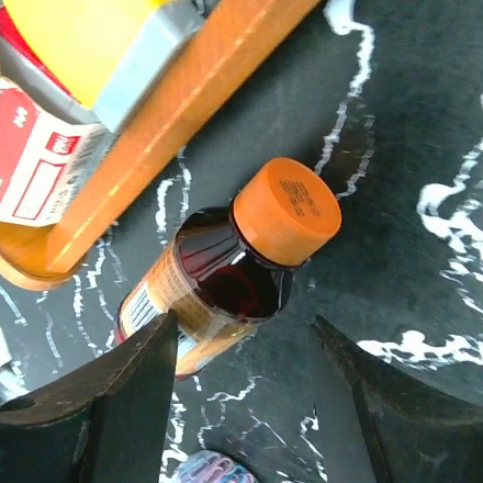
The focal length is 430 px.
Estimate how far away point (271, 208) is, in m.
0.106
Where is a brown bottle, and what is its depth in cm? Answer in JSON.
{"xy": [225, 271], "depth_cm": 12.1}
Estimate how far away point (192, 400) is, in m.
0.250
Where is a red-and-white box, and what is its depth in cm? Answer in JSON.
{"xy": [25, 153], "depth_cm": 14.5}
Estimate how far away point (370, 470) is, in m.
0.070
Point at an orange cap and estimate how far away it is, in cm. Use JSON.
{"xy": [285, 209], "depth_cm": 10.6}
